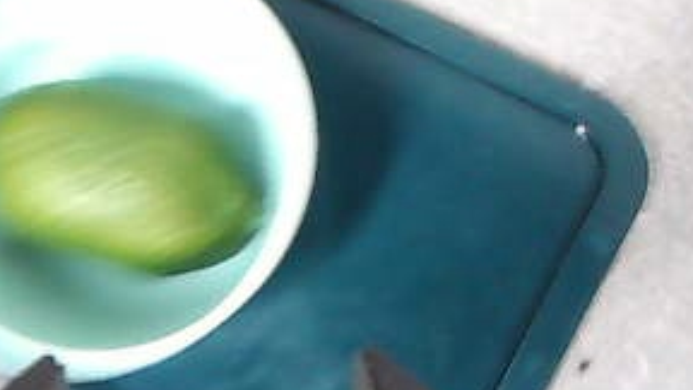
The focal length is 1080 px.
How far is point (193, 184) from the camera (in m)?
0.29
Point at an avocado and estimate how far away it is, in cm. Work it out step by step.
Location: (119, 176)
Endpoints: (99, 258), (136, 98)
Size in pixels = sqrt((136 - 99)^2 + (258 - 98)^2) = 164 px
Actual size: about 4.4 cm
Depth = focal length * actual size / size in pixels = 1080 * 4.4 / 164 = 29.0 cm
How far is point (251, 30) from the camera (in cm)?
28.5
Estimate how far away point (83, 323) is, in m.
0.30
